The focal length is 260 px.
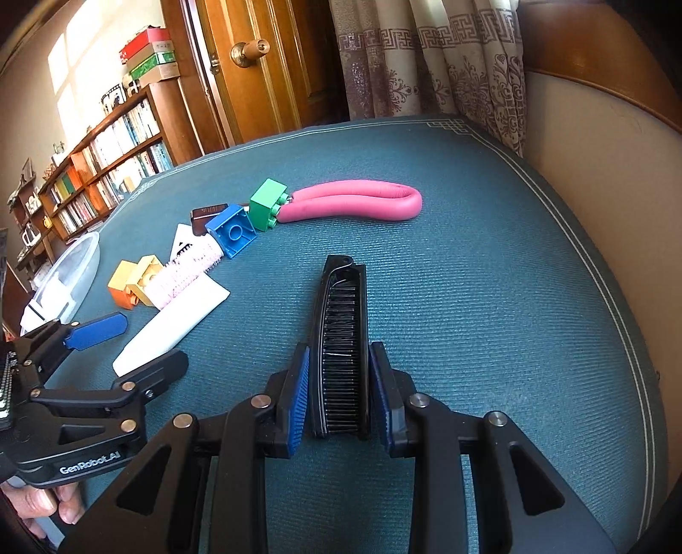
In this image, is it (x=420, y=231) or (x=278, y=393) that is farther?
(x=420, y=231)

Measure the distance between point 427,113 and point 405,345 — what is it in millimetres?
521

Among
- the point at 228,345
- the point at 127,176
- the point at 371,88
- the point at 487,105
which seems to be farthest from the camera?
the point at 127,176

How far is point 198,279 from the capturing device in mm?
176

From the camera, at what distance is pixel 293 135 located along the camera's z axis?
424 millimetres

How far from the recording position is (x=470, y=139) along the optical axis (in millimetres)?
305

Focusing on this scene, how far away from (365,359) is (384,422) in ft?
0.13

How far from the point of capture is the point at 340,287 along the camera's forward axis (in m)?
0.14

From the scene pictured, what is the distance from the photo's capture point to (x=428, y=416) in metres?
0.07

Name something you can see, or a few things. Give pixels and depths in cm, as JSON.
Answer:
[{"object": "black comb", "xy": [341, 341], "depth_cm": 11.9}]

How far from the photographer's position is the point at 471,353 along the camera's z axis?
0.376 feet

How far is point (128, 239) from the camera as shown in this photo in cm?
29.2

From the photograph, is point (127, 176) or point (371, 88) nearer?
point (371, 88)

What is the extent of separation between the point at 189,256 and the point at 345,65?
1.959 feet

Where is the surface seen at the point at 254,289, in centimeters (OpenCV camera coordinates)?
(-5.6, 0.4, 17.2)

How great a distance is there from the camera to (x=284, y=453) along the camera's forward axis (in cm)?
6.4

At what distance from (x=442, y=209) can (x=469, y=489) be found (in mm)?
192

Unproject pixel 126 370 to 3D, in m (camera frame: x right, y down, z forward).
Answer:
(-0.137, 0.057, 0.123)
